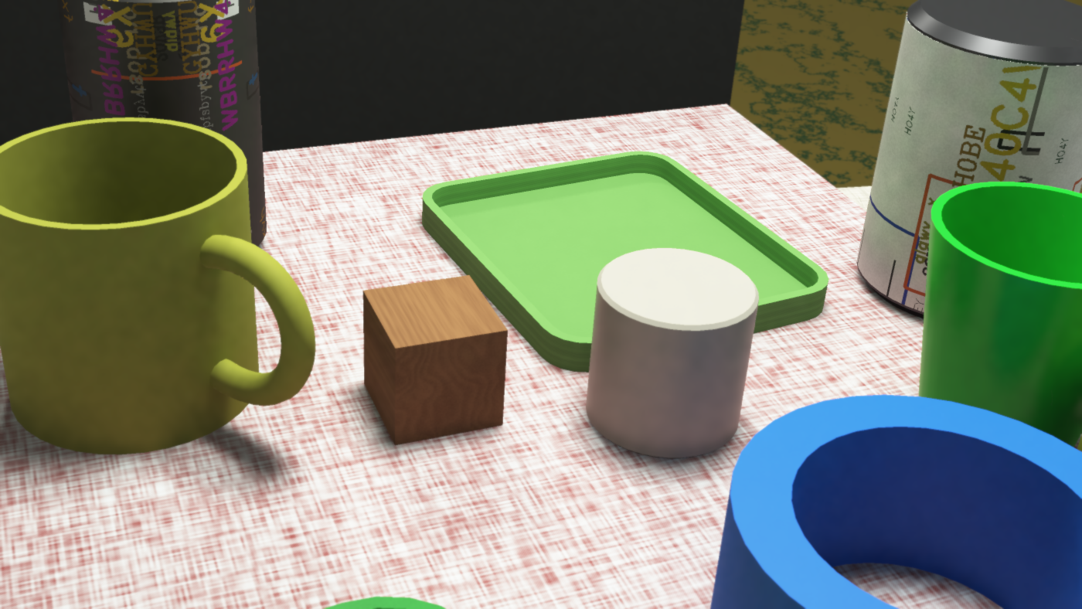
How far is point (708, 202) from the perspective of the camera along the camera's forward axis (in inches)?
22.15

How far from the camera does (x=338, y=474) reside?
402 mm

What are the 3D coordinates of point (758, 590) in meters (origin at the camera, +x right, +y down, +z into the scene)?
(0.050, 0.066, 0.308)

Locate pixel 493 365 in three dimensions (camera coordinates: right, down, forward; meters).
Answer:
(-0.015, 0.019, 0.415)

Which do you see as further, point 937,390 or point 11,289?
point 937,390

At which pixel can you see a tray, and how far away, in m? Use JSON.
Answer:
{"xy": [592, 222], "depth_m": 0.550}

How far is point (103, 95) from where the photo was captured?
0.455 metres

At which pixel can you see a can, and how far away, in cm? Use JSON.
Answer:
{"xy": [970, 123], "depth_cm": 45.8}

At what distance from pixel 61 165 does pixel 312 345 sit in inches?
4.46

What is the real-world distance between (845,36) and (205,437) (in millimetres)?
3403

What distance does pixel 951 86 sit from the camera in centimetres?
45.8

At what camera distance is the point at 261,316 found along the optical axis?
477 mm

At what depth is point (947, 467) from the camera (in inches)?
14.22

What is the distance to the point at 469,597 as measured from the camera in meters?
0.359

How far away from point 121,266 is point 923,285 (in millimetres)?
286

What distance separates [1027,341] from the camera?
15.23 inches

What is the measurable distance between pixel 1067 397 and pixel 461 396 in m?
0.184

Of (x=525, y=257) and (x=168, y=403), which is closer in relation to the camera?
(x=168, y=403)
